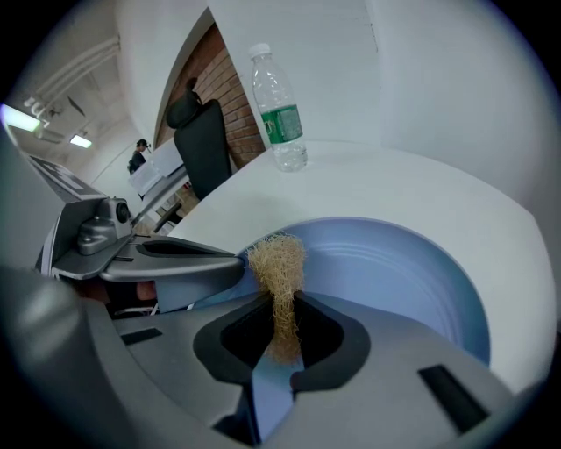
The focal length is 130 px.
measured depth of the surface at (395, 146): 22 cm
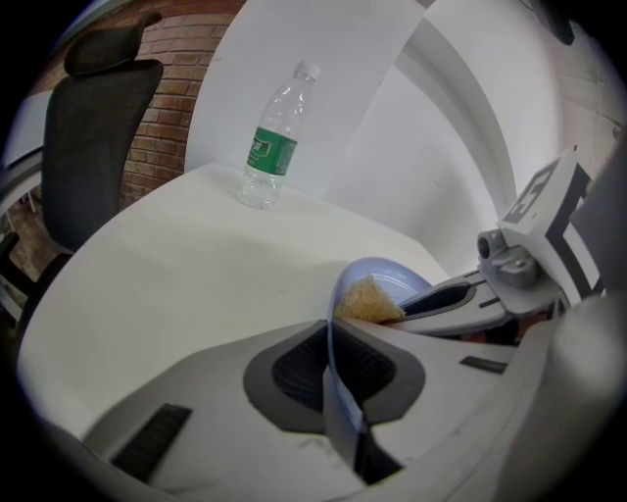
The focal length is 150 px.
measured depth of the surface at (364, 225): 42 cm
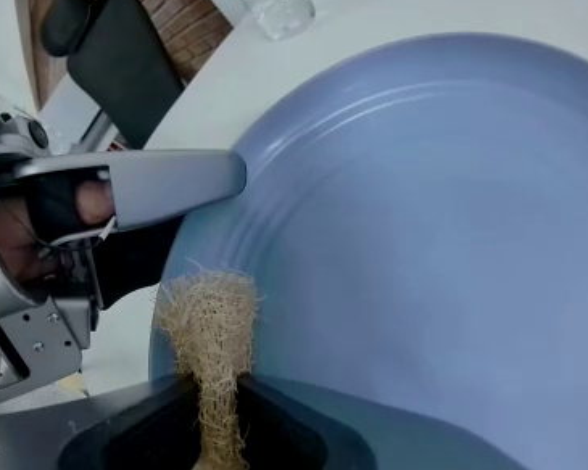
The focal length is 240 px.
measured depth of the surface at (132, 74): 48 cm
